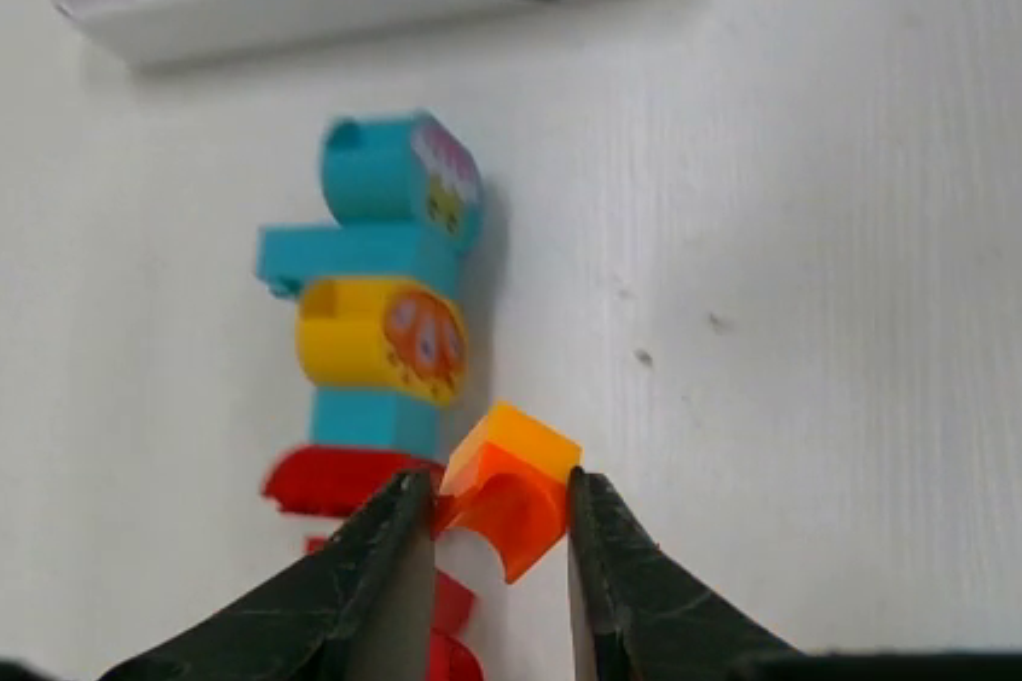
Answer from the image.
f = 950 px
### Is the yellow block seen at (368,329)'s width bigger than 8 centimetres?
no

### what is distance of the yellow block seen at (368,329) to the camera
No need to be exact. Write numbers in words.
thirty centimetres

